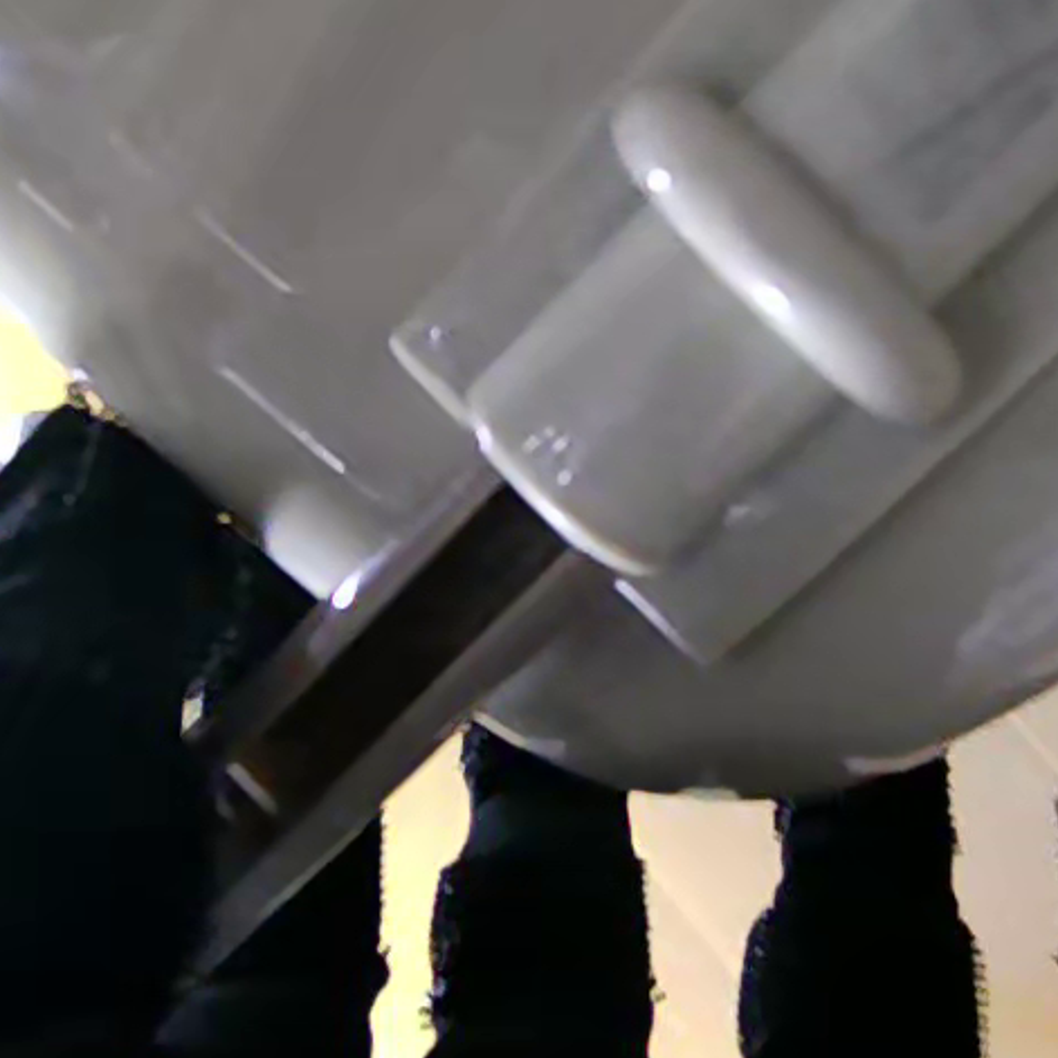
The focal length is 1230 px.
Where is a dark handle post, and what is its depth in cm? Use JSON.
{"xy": [365, 686], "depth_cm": 8.0}
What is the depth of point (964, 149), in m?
0.06
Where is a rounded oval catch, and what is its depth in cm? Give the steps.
Pixel: (780, 254)
Edges: (628, 94), (947, 414)
Span in the image = sqrt((947 - 628)^2 + (414 - 94)^2) = 452 px
Real span: about 2.4 cm
Depth = focal length * real span / span in the image = 1230 * 2.4 / 452 = 6.5 cm
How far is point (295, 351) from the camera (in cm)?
7.6
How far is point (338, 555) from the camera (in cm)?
8.2
